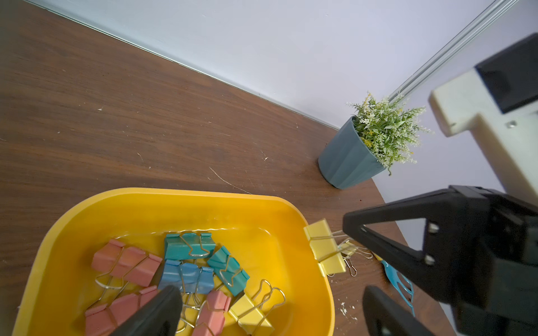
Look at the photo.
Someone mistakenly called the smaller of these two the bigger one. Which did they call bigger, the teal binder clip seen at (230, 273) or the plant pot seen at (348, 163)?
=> The teal binder clip.
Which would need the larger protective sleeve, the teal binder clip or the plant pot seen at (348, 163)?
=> The plant pot.
